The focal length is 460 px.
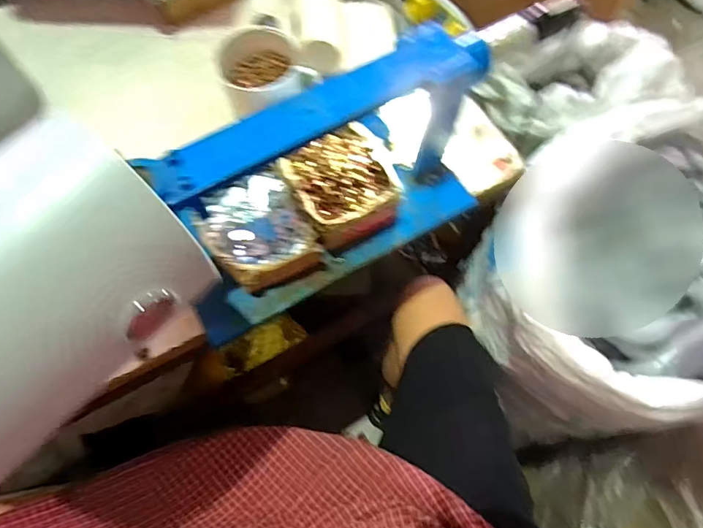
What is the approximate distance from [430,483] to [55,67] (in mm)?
779

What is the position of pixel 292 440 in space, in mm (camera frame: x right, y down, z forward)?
(-81, 240, 634)

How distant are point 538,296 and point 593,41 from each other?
1.995 feet

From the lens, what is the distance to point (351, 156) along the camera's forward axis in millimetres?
536

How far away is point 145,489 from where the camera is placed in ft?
1.827

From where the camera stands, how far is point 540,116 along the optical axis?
2.586 ft

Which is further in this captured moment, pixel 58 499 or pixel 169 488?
pixel 169 488

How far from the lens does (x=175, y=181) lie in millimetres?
379

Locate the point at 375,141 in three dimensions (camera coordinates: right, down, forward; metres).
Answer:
(0.028, -0.143, 0.532)

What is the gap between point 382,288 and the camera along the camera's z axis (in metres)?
1.314

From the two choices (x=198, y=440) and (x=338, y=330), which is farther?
(x=338, y=330)

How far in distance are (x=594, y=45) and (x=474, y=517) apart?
2.755 feet

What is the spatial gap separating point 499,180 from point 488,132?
0.078 m

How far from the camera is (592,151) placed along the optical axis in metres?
0.586

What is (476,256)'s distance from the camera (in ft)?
2.335

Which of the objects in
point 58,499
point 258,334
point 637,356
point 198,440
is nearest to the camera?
point 58,499

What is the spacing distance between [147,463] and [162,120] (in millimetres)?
453

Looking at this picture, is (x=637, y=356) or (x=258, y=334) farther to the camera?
(x=258, y=334)

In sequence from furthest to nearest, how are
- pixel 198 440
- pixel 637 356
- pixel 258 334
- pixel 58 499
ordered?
pixel 258 334, pixel 198 440, pixel 637 356, pixel 58 499

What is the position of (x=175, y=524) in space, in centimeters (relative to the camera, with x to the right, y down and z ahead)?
(-20.4, 30.0, 53.2)

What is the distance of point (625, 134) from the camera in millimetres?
597

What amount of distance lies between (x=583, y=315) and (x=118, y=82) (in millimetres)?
718

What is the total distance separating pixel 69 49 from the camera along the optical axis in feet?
2.222
